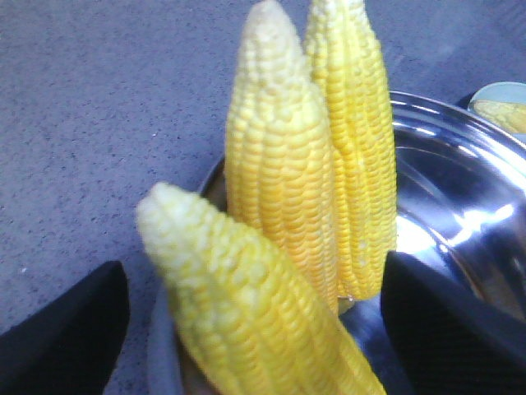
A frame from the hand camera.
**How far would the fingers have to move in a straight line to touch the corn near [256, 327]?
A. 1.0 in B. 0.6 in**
B

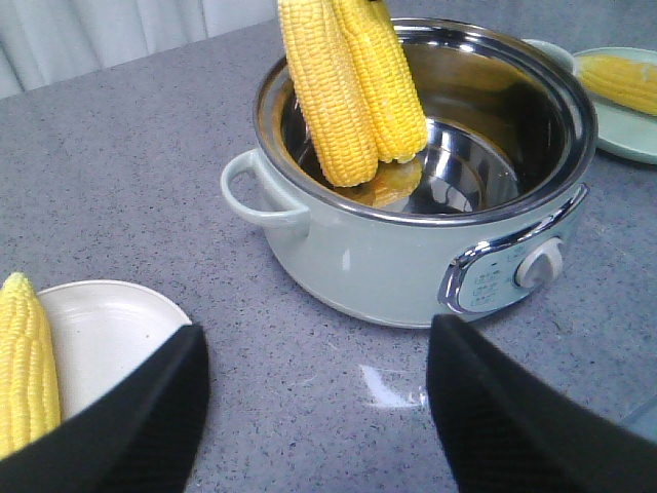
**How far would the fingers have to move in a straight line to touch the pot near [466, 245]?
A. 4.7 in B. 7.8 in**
B

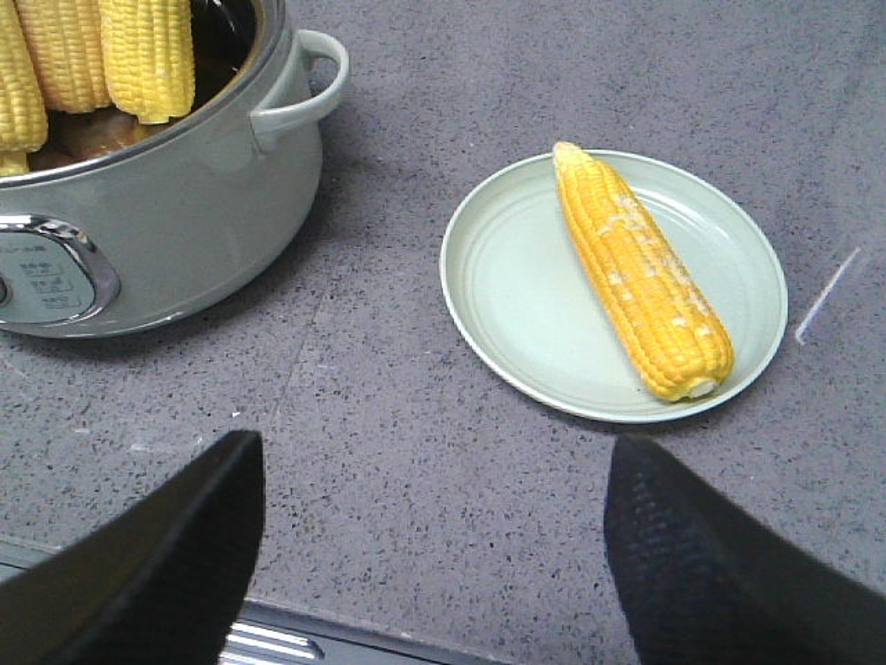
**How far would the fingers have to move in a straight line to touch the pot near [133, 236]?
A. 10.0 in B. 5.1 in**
A

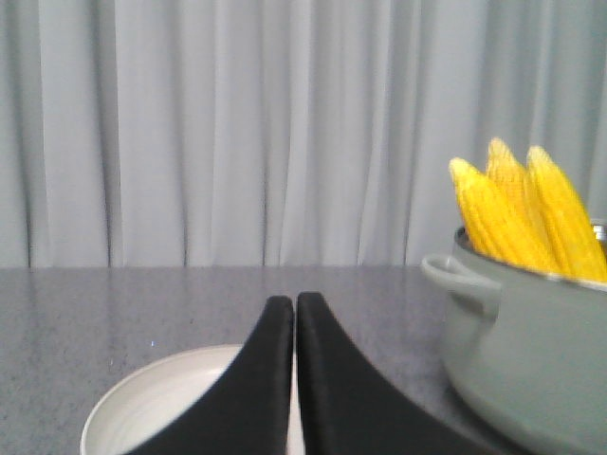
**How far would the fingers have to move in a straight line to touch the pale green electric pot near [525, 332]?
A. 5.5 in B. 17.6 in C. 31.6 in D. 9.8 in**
D

